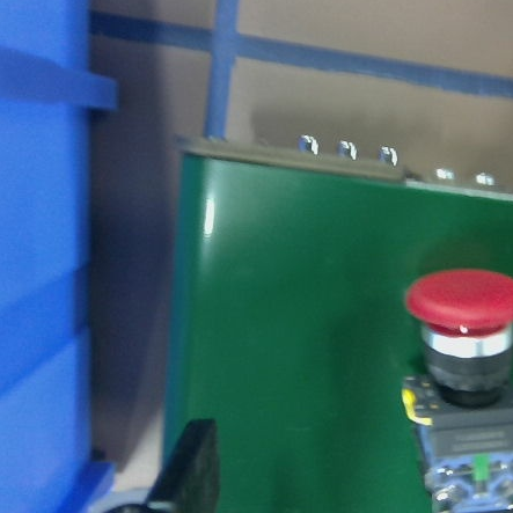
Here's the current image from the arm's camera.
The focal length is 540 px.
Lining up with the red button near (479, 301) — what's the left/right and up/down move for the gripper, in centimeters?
Right: 3.6 centimeters and up: 3.3 centimeters.

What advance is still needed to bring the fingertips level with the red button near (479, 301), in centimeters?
Approx. 2.6 centimeters.

